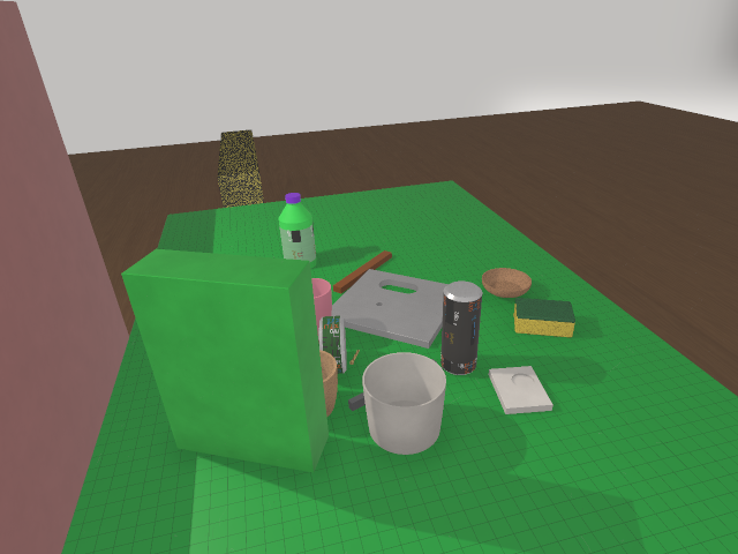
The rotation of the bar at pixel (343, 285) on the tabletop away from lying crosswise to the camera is 55°.
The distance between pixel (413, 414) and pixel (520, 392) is 0.190 meters.
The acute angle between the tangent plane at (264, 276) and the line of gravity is 90°.
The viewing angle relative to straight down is 61°.
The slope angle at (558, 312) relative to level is 0°.
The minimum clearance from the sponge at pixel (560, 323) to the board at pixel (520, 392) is 0.094 meters.
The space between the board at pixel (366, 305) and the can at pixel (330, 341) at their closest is 0.060 meters.
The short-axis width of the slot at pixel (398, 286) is 0.038 meters.
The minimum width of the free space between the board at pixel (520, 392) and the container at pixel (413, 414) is 0.089 meters.
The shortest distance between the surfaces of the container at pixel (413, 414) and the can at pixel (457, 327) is 0.071 meters.
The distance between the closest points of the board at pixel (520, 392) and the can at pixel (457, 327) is 0.020 meters.
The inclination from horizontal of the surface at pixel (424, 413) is 87°.
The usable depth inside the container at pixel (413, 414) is 0.078 meters.
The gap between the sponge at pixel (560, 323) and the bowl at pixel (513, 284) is 0.031 meters.
